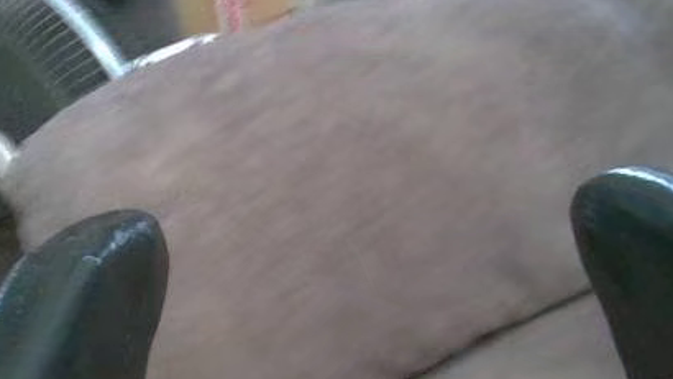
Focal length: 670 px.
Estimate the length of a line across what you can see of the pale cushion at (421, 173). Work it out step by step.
True size ~ 25.1 cm
Opposite edges: (331, 9), (505, 325)
Apparent size = sqrt((505 - 331)**2 + (325 - 9)**2) = 361 px
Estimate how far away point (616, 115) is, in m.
0.452
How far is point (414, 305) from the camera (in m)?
0.395
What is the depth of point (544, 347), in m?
0.428
